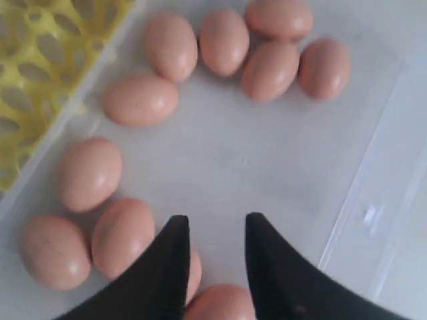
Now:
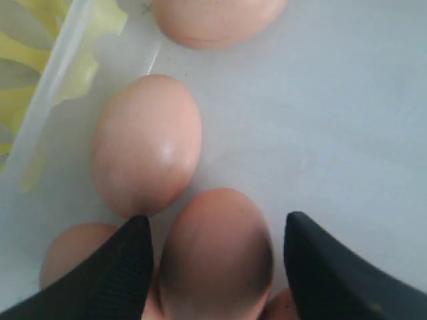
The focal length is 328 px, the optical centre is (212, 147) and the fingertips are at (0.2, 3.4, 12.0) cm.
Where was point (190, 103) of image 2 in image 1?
[116, 153]
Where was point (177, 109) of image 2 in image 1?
[109, 157]
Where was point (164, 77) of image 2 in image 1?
[103, 140]
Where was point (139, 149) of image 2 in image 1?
[86, 177]
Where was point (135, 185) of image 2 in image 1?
[81, 195]
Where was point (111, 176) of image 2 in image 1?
[69, 190]
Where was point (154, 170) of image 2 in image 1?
[93, 187]
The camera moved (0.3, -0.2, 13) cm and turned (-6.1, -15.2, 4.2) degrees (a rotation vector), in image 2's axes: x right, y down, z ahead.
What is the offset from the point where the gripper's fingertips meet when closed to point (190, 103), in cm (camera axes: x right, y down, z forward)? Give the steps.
In image 1: (116, 153)
Lens distortion: small
Without the rotation = (116, 153) rotated by (6.1, 15.2, -4.2) degrees = (205, 122)
Disparity in y = 122 − 103 = 19 px
Pixels from centre = 122 − 147 = -25 px
Depth = (focal length × move down − pixels from centre × move ahead) ÷ disparity = (328 × (-0.2) − (-25) × 13) ÷ 19 = (-65.6 − (-325)) ÷ 19 = 259.4 ÷ 19 = 13.7 cm
Right of the camera = (x − centre x) × depth ÷ focal length = (190 − 212) × 13.7 ÷ 328 = -0.9 cm
Down from the camera = (y − centre y) × depth ÷ focal length = (103 − 147) × 13.7 ÷ 328 = -1.8 cm
Offset = (right, down, depth) − fingertips = (-0.9, -1.8, 13.7) − (0.2, 3.4, 12.0) = (-1.1, -5.2, 1.7) cm
Between the fingers? no
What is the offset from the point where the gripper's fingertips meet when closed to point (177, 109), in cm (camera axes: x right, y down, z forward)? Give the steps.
In image 1: (109, 157)
Lens distortion: small
Without the rotation = (109, 157) rotated by (6.1, 15.2, -4.2) degrees = (199, 126)
Disparity in x = 199 − 177 = 22 px
Pixels from centre = 199 − 212 = -13 px
Depth = (focal length × move right − pixels from centre × move ahead) ÷ disparity = (328 × 0.3 − (-13) × 13) ÷ 22 = (98.4 − (-169)) ÷ 22 = 267.4 ÷ 22 = 12.2 cm
Right of the camera = (x − centre x) × depth ÷ focal length = (177 − 212) × 12.2 ÷ 328 = -1.3 cm
Down from the camera = (y − centre y) × depth ÷ focal length = (109 − 147) × 12.2 ÷ 328 = -1.4 cm
Offset = (right, down, depth) − fingertips = (-1.3, -1.4, 12.2) − (0.2, 3.4, 12.0) = (-1.5, -4.8, 0.2) cm
Between the fingers? no
